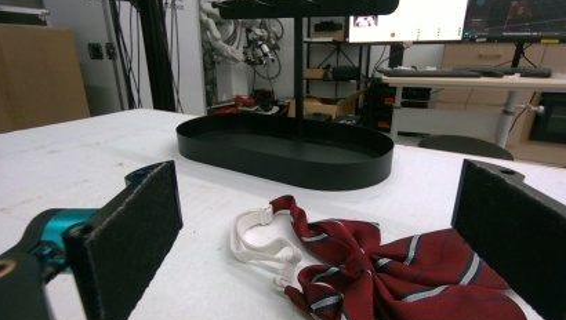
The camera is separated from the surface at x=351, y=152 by 0.407 metres.
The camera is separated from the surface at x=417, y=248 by 0.194 metres.
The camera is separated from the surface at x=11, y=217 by 0.252 metres.
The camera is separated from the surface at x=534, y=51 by 1.726 metres.
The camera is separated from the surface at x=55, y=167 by 0.360 metres.
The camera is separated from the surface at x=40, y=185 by 0.313 metres.
